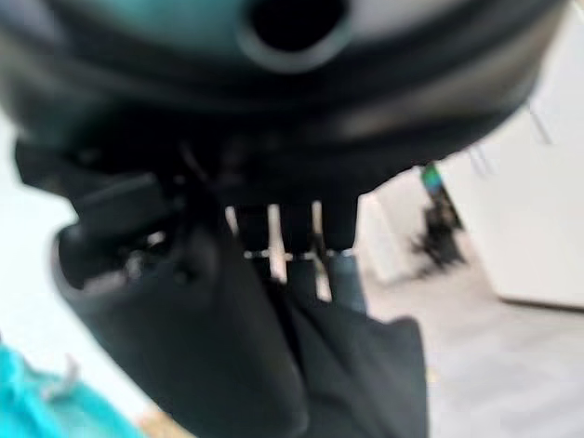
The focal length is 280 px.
### Please tell me whether the spot at pixel (367, 351) or the spot at pixel (271, 403) is farther from the camera. Answer in JSON.
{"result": "spot at pixel (367, 351)"}

### What is the distance between the camera and the spot at pixel (336, 258) in m? Answer in JSON.
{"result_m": 0.131}

### Estimate the camera's range to the spot at pixel (515, 112). Use m. Answer in JSON.
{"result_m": 0.063}

